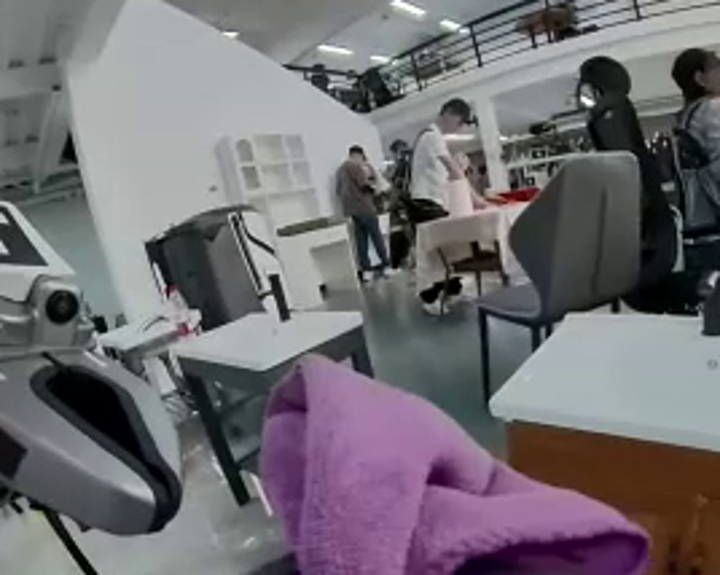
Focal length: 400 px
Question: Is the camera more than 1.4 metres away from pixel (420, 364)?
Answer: yes

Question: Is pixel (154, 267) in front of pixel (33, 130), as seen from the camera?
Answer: yes

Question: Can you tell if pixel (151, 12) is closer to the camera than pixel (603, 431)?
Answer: no

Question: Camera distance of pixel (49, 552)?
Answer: about 1.46 metres

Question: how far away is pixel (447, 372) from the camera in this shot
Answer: about 2.14 metres

